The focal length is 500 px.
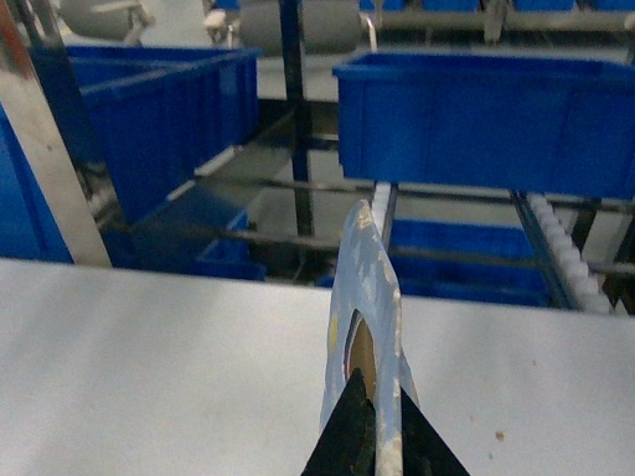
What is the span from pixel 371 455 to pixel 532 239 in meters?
0.67

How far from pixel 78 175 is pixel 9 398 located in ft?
0.56

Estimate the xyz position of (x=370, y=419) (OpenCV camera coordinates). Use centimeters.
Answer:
(0.8, 2.9, 7.8)

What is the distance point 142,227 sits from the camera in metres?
0.48

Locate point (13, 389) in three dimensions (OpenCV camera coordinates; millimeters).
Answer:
(-212, 106, 338)

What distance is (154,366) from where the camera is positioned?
0.35 meters

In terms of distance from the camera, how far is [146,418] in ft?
1.03

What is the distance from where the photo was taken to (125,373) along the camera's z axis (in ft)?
1.13

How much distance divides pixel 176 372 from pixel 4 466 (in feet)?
0.37

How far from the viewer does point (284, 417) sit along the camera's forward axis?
1.015ft

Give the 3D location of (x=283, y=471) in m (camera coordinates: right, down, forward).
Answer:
(-0.020, 0.137, 0.280)

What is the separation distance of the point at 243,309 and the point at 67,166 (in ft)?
0.57

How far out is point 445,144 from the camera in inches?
29.29

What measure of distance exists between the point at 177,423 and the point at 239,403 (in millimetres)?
41

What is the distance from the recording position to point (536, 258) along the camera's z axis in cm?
63.9

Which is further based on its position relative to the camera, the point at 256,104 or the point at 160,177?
the point at 256,104

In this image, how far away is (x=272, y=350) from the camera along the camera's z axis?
35.6cm

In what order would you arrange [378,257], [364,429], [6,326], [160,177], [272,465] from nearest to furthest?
[364,429] → [378,257] → [272,465] → [6,326] → [160,177]

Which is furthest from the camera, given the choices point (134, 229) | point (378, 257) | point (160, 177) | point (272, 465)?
point (160, 177)

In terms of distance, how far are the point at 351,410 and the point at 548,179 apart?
751mm

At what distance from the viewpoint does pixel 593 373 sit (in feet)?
1.05

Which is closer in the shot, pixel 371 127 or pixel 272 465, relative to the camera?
pixel 272 465

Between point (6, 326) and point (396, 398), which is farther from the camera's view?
point (6, 326)
